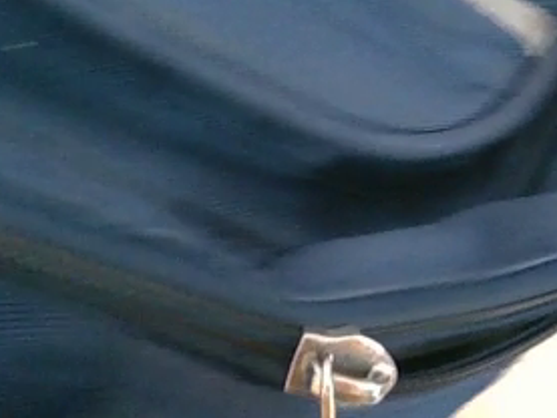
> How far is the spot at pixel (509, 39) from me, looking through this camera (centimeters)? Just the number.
16.1
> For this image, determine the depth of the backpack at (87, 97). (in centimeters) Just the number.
14.9
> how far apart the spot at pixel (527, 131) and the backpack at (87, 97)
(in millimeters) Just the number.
88
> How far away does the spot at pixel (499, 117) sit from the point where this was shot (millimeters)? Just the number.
159
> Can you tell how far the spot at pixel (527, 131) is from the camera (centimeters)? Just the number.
16.1
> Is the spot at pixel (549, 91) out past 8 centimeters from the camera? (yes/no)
Yes
